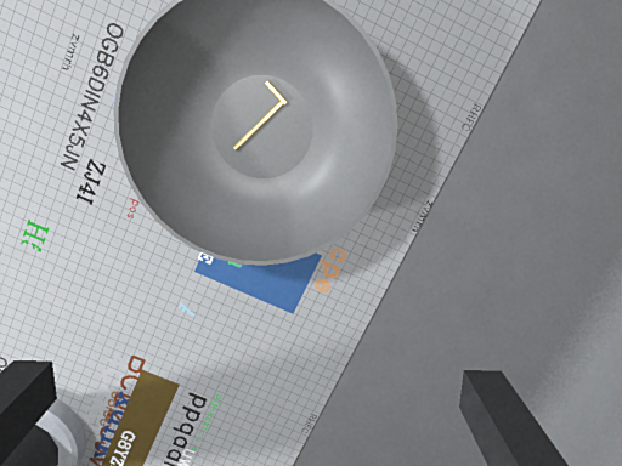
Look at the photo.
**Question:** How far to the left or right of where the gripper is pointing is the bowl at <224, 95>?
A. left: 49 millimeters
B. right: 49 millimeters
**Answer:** A. left: 49 millimeters

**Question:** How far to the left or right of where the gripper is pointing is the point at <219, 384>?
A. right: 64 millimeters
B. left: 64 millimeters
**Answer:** B. left: 64 millimeters

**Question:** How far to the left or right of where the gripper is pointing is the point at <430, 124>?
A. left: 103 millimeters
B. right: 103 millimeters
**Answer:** B. right: 103 millimeters

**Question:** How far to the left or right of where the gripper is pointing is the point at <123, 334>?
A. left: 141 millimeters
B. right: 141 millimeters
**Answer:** A. left: 141 millimeters

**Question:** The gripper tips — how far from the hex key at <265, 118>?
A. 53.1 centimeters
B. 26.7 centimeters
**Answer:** B. 26.7 centimeters

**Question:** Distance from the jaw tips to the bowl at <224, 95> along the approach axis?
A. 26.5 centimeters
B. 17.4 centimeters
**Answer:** A. 26.5 centimeters

